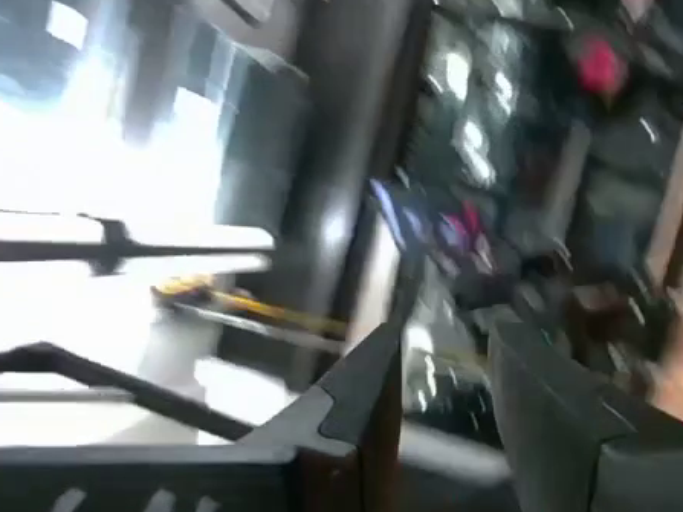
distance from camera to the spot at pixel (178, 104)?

In camera coordinates, the spot at pixel (178, 104) has a depth of 11 ft.

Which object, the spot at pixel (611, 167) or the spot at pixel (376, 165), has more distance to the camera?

Between the spot at pixel (611, 167) and the spot at pixel (376, 165), the more distant from the lens is the spot at pixel (376, 165).

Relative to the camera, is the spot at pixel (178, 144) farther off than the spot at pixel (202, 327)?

Nope

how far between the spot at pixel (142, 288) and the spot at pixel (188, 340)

Measured in 3D, the distance from the spot at pixel (142, 288) to the spot at pixel (188, 340) is 2 ft.

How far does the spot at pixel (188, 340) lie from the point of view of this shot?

The distance between the lens and the spot at pixel (188, 340) is 13 ft.

